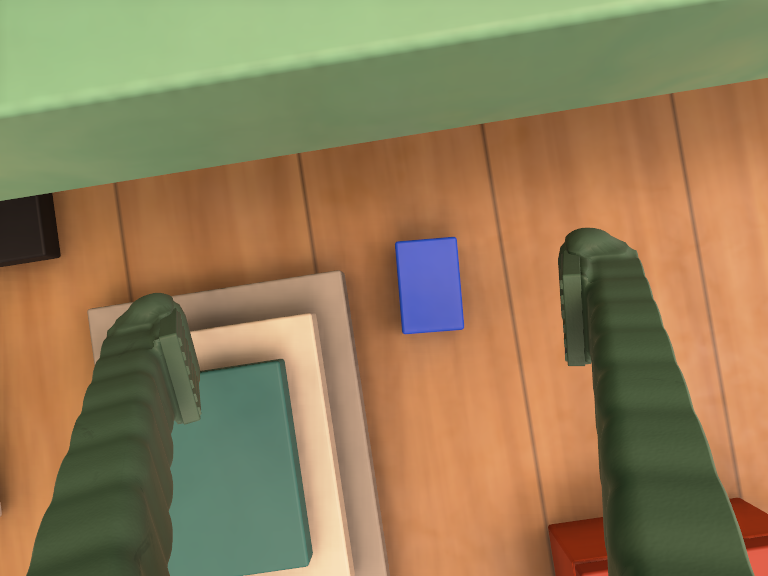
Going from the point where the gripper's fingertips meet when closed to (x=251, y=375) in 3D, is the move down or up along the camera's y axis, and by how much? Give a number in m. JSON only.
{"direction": "down", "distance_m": 0.043}

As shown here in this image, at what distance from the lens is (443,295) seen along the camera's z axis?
1.248 feet

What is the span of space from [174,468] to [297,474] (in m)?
0.07

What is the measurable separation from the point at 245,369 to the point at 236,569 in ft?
0.38

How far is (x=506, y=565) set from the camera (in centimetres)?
40.4

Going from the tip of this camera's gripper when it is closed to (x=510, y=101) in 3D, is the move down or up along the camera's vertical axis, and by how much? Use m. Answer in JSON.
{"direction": "up", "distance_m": 0.048}

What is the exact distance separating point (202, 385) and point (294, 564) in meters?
0.12

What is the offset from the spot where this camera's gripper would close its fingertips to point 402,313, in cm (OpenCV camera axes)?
(1.5, 0.8, 14.8)

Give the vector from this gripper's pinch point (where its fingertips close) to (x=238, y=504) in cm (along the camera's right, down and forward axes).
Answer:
(-8.1, 11.7, 11.2)

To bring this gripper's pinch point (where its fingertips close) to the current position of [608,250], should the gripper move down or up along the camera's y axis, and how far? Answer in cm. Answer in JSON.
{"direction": "up", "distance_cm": 2.1}

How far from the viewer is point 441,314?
380 millimetres

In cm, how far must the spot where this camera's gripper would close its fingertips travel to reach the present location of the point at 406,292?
14.9

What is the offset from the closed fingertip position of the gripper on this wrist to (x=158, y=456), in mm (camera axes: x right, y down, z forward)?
(-52, 33, -87)

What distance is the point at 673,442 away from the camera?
0.338ft

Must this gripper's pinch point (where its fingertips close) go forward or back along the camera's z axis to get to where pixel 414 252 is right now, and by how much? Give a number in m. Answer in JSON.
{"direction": "forward", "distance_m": 0.148}

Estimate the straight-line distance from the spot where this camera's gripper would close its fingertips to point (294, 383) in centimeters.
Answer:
14.9

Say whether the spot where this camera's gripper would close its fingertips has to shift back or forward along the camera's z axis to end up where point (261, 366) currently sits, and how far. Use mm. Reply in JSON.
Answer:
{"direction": "forward", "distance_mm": 114}

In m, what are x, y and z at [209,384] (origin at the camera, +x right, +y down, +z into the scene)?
(-0.102, 0.056, 0.348)

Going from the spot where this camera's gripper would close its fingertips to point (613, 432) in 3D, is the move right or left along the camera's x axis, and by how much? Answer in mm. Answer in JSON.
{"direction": "right", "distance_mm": 46}

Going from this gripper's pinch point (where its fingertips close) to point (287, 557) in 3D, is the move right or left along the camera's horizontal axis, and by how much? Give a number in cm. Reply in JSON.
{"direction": "left", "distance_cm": 5.2}
